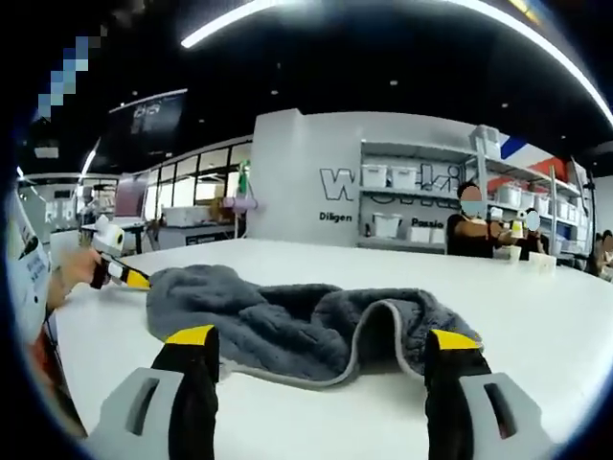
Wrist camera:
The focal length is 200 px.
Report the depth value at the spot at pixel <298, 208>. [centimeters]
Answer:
294 centimeters.
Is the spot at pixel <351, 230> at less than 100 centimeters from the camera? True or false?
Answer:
False.
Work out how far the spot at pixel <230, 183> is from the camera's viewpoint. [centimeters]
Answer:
381 centimeters.
